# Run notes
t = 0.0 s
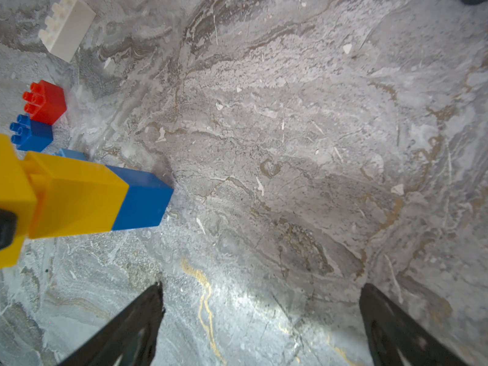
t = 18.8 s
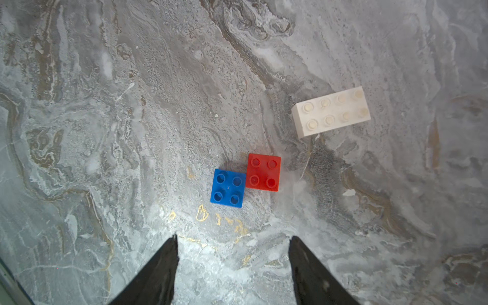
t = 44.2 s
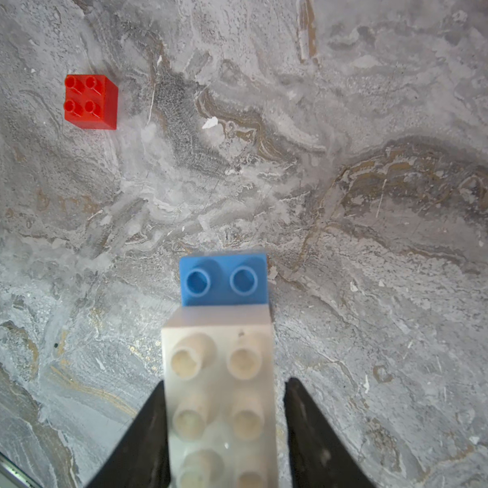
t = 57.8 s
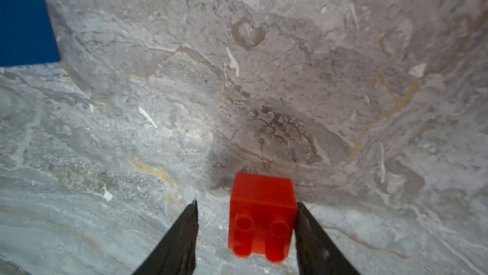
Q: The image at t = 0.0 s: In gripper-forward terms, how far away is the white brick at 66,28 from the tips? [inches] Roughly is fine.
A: 8 inches.
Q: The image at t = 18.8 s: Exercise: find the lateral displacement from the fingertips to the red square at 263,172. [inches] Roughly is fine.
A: Right 1 inch.
